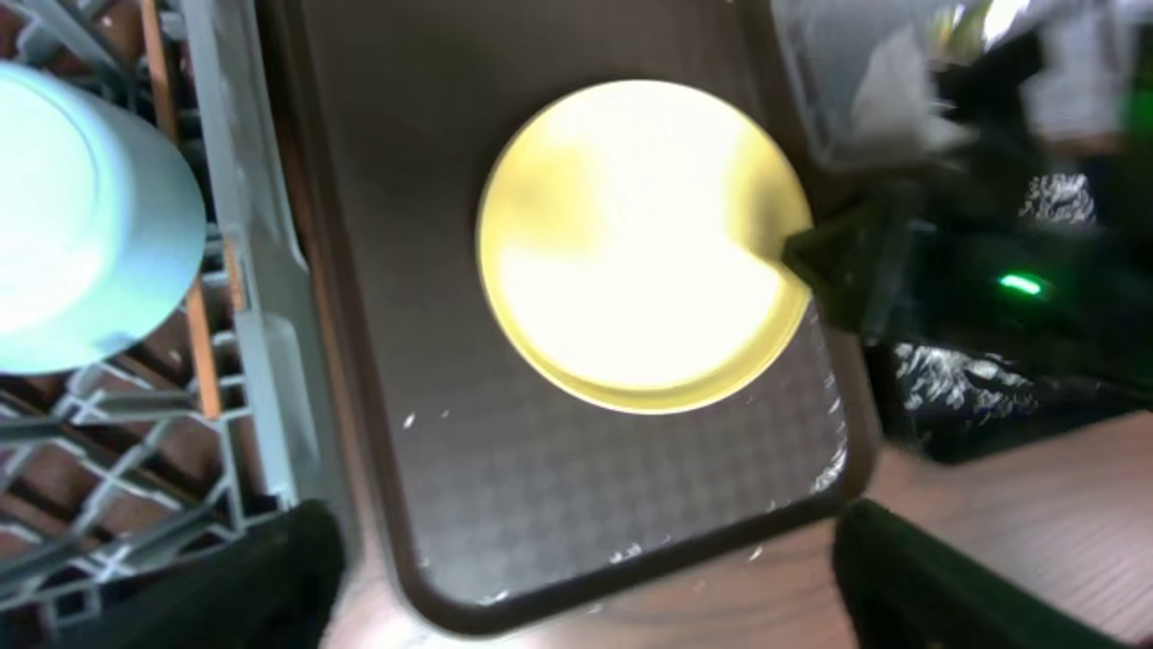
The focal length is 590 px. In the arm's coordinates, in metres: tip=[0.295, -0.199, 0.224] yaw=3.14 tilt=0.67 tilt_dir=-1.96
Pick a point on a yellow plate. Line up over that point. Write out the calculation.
Yellow plate: at (642, 204)
Spot straight below the gripper: (454, 452)
Gap right in the image ~ 0.105 m
Gap up in the image ~ 0.146 m
Image right, in the arm's axes = (cos(yaw), sin(yaw)) = (cos(3.14), sin(3.14)) = (-1.000, 0.002)
Image up, in the arm's axes = (-sin(yaw), cos(yaw)) = (-0.002, -1.000)
Move = gap right * image right + gap up * image up = 0.105 * (-1.000, 0.002) + 0.146 * (-0.002, -1.000) = (-0.105, -0.146) m
New position = tip + move = (0.295, -0.199) + (-0.105, -0.146) = (0.190, -0.345) m
Distance to move = sqrt((-0.105)**2 + (-0.146)**2) = 0.180 m
Lined up before the move (within 0.02 m)? 0.180 >= 0.02, so no
